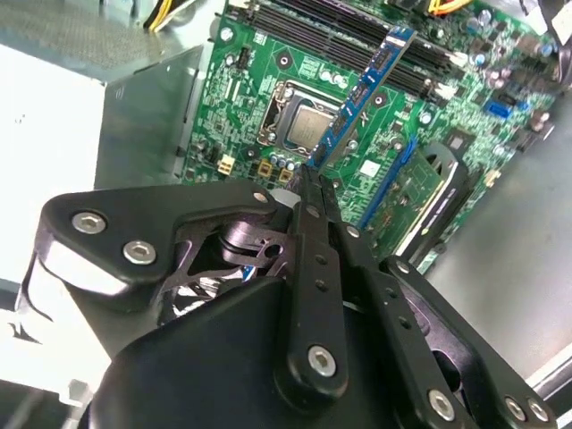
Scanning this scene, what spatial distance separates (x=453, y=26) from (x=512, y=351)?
0.219 meters

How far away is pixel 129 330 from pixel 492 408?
8.2cm

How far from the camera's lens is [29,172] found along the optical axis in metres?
0.144

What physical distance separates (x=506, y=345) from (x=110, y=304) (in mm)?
256

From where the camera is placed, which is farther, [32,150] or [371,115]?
[371,115]

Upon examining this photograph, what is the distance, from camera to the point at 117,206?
82 millimetres

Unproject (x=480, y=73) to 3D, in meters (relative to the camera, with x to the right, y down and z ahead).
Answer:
(0.139, -0.098, 0.250)

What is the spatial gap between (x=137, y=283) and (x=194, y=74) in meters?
0.231

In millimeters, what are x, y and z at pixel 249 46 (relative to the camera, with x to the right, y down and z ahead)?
(-25, -116, 248)

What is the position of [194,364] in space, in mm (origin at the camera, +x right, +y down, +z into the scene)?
(-16, 27, 61)

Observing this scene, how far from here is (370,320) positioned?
0.298 feet

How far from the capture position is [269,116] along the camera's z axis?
27.0cm

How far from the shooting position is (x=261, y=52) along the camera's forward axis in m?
0.250

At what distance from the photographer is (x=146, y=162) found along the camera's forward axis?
0.215 meters

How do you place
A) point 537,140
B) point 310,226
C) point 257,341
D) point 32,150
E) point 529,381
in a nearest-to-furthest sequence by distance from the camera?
1. point 257,341
2. point 310,226
3. point 32,150
4. point 529,381
5. point 537,140

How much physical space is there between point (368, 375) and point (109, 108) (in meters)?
0.129

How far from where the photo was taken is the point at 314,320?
2.90 inches

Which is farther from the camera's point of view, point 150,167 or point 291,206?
point 150,167

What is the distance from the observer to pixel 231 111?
0.272 metres

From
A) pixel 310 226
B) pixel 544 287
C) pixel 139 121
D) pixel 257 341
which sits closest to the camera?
pixel 257 341

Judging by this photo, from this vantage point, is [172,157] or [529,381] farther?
[172,157]

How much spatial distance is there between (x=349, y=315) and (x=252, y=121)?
0.691 ft

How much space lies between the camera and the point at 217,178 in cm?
30.2
